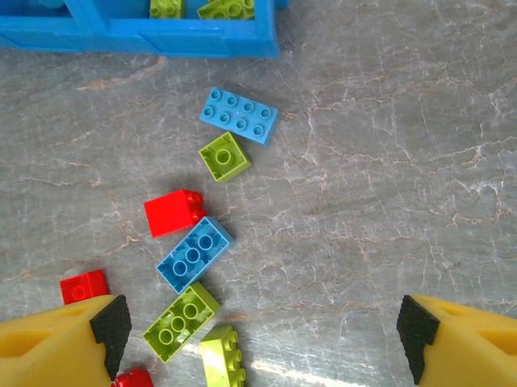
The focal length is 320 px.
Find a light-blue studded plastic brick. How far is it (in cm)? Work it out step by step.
Position in the image: (237, 114)
Endpoints: (206, 101), (274, 128)
Size in the image = √((274 - 206)² + (128 - 101)²) = 73 px
Actual size ≈ 6.6 cm
Depth = focal length × actual size / size in the image = 320 × 6.6 / 73 = 28.9 cm
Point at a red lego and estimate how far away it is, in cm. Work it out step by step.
Position in the image: (176, 211)
Endpoints: (147, 220), (202, 202)
Size in the image = √((202 - 147)² + (220 - 202)²) = 58 px
Actual size ≈ 4.9 cm
Depth = focal length × actual size / size in the image = 320 × 4.9 / 58 = 27.0 cm
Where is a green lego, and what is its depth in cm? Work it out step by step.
Position in the image: (224, 159)
Endpoints: (213, 141), (235, 175)
Size in the image = √((235 - 213)² + (175 - 141)²) = 40 px
Actual size ≈ 3.5 cm
Depth = focal length × actual size / size in the image = 320 × 3.5 / 40 = 28.0 cm
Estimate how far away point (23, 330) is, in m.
0.069
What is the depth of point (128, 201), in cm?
30.8
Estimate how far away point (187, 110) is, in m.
0.302
